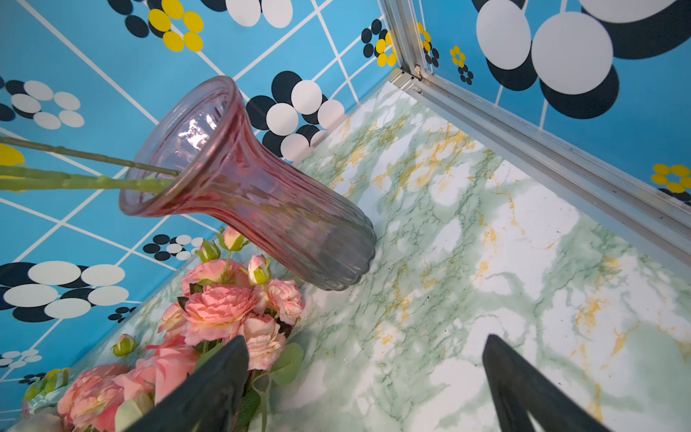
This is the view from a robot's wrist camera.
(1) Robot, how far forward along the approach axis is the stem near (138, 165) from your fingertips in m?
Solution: The forward distance from the fingertips along the gripper's pointing direction to the stem near (138, 165) is 0.095 m.
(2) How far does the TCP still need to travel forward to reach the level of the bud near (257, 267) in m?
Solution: For the fingertips to be even with the bud near (257, 267), the arm must advance 0.159 m.
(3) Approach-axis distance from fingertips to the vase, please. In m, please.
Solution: Counting only the direction the gripper points, the vase is ahead of the jaw tips by 0.082 m.
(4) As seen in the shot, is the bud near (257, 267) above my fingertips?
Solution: Yes.
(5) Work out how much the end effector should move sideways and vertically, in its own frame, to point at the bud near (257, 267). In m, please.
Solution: To line the gripper up with the bud near (257, 267) in its own frame, it should move 0.119 m left and 0.091 m down.
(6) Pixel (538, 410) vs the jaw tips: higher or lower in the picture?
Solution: In the picture, pixel (538, 410) appears lower than the jaw tips.
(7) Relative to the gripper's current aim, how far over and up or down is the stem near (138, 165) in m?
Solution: Lining the jaws up with the stem near (138, 165) requires a translation of 0.152 m left and 0.041 m up.
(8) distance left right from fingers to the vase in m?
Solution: Seen from the wrist camera, the vase is offset from the fingertips by 0.080 m left.
